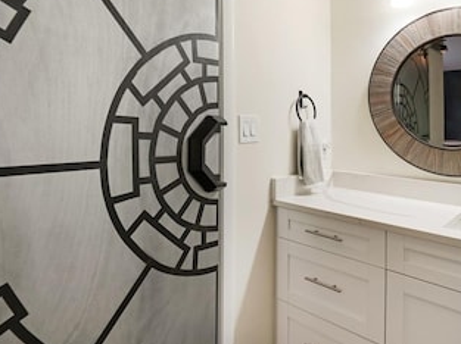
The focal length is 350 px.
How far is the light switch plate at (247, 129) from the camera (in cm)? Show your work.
Edges: (247, 114), (248, 143)
Real span ~ 13.4 cm
Span in the image = sqrt((248 - 247)**2 + (143 - 114)**2) = 29 px
Depth = focal length * real span / span in the image = 350 * 13.4 / 29 = 161.7 cm
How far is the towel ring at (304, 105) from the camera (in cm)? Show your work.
Edges: (301, 90), (301, 120)
Real span ~ 16.6 cm
Span in the image = 120 - 90 = 30 px
Depth = focal length * real span / span in the image = 350 * 16.6 / 30 = 193.7 cm
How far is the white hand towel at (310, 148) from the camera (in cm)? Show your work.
Edges: (310, 118), (313, 186)
Real span ~ 35.5 cm
Span in the image = sqrt((313 - 310)**2 + (186 - 118)**2) = 68 px
Depth = focal length * real span / span in the image = 350 * 35.5 / 68 = 182.7 cm
